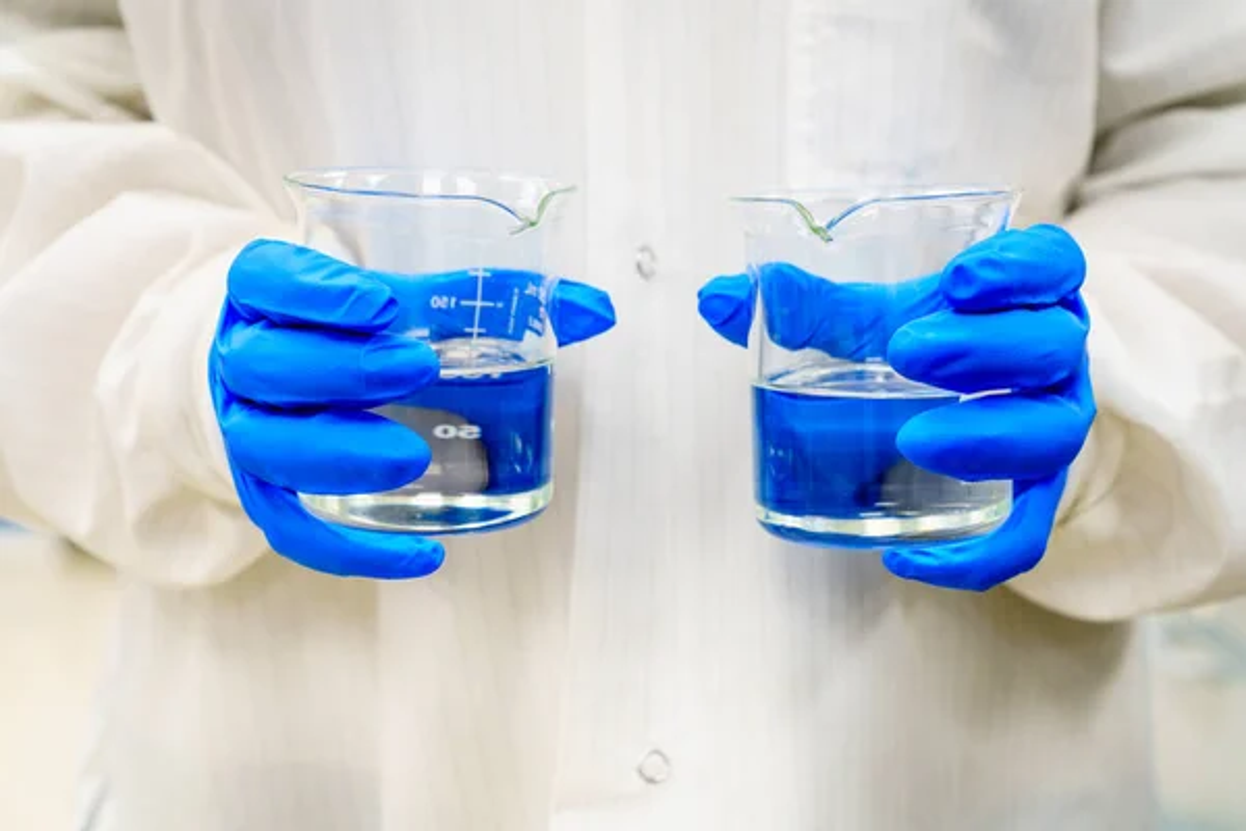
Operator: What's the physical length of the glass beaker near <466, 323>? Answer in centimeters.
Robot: 9.8
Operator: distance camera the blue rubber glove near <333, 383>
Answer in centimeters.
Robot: 50.0
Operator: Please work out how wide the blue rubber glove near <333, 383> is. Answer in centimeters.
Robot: 8.9
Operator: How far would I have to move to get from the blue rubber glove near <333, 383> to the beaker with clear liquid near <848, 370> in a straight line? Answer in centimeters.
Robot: 14.2
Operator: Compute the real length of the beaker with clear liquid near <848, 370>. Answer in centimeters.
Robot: 9.6
